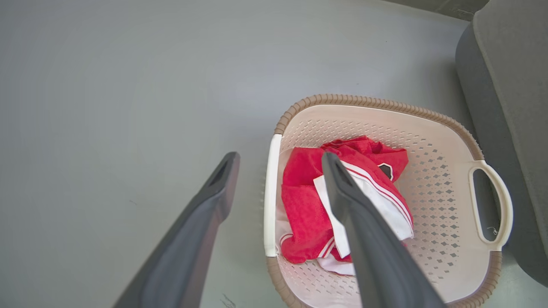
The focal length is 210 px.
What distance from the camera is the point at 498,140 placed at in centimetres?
34.2

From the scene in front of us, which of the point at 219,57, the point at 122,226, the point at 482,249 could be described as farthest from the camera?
the point at 219,57

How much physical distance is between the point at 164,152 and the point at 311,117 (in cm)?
22.0

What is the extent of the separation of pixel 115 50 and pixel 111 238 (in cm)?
28.7

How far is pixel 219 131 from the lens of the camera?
340 millimetres

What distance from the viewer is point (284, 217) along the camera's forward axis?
0.873ft

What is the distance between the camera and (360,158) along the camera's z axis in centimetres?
29.5

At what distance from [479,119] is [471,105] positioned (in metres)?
0.032

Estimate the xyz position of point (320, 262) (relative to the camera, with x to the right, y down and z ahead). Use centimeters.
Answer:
(6.2, 15.0, 26.9)

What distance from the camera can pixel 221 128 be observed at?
0.342 m

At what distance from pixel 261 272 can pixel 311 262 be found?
76 millimetres

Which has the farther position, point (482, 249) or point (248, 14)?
point (248, 14)

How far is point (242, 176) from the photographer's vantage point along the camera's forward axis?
32.8cm

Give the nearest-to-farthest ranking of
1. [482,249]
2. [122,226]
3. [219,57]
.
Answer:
[482,249]
[122,226]
[219,57]

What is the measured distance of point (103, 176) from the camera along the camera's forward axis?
0.284m

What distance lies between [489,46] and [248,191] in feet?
1.611

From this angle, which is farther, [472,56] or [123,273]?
[472,56]

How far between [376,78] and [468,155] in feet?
0.847

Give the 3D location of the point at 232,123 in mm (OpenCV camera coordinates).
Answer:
(-67, -40, 349)

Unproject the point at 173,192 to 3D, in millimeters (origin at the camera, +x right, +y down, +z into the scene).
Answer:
(-144, 66, 302)

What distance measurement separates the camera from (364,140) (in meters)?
0.305

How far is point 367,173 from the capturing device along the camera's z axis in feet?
0.923

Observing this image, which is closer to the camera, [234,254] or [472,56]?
[234,254]
